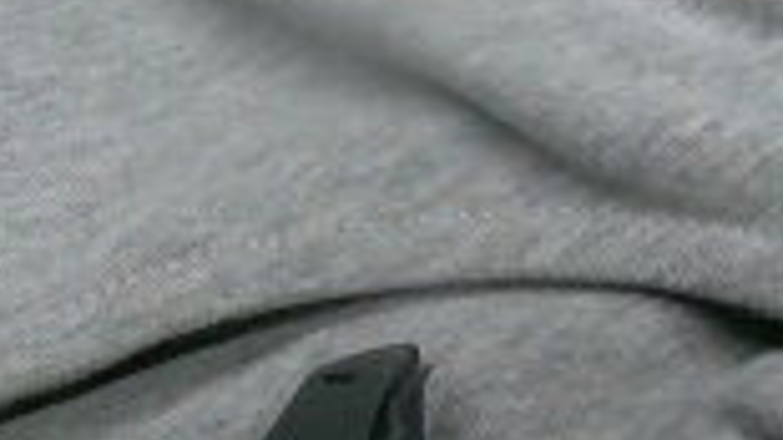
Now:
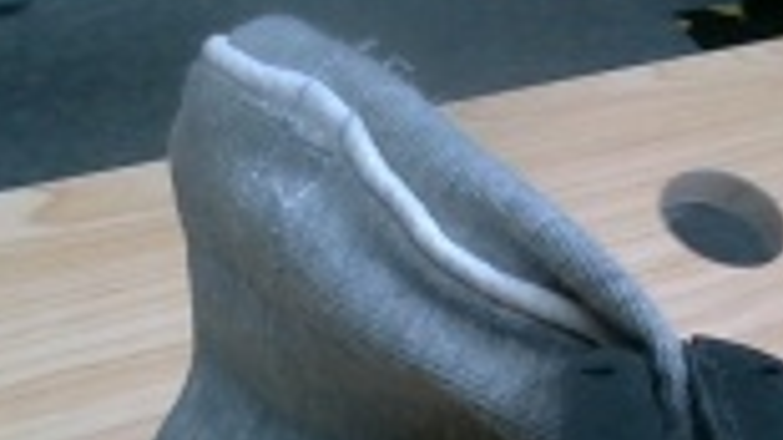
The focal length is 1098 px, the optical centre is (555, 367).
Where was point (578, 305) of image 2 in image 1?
moved
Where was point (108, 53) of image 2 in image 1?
out of view
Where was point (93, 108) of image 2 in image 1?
out of view
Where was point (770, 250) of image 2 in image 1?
out of view
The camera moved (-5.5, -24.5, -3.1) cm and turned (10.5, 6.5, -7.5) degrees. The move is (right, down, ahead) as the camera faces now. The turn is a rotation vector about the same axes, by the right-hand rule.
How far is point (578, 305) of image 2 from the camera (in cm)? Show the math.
Same point in image 1: it moved, so can't triangulate
Depth ≈ 12.1 cm
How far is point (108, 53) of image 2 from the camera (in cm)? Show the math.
Same point in image 1: out of view, so can't triangulate
Depth ≈ 130.2 cm
